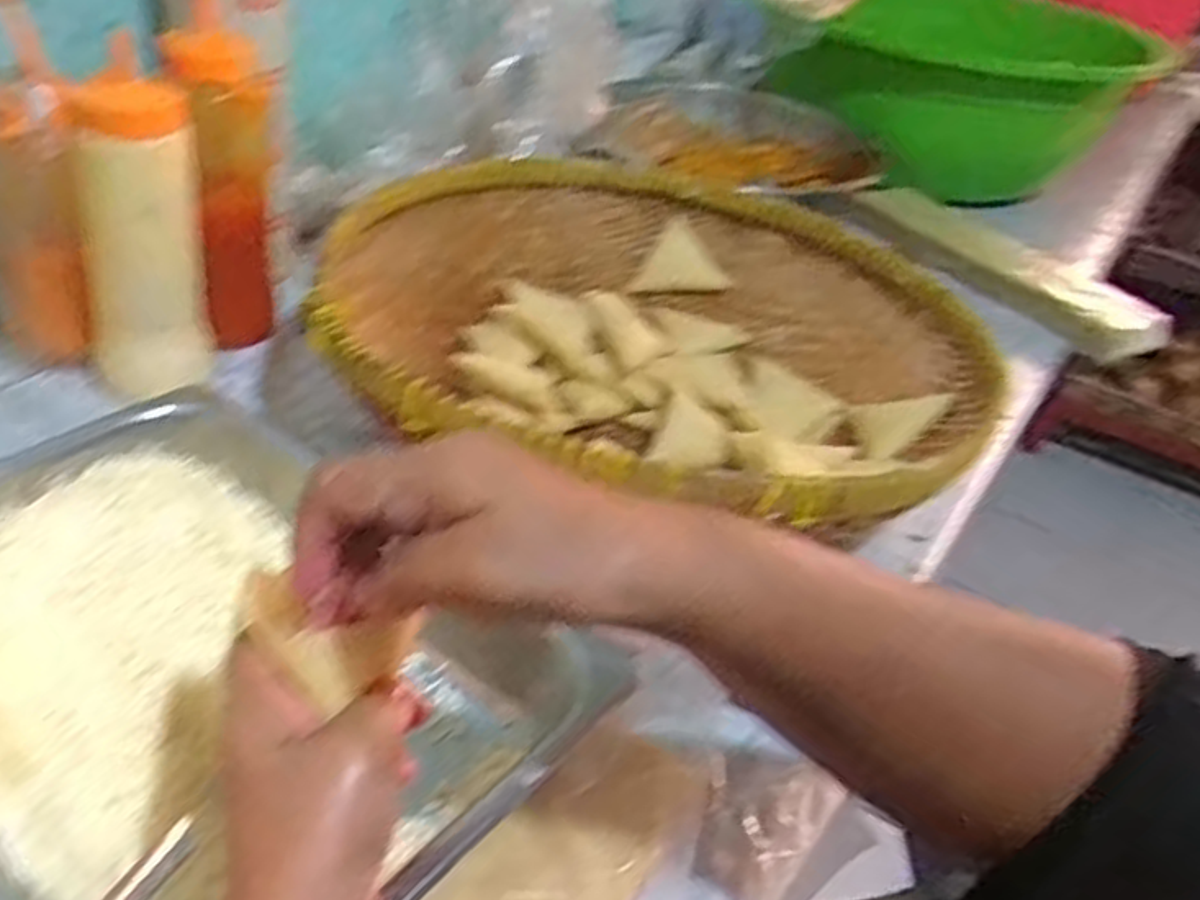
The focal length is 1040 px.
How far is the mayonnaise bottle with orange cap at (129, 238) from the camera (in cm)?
65.2
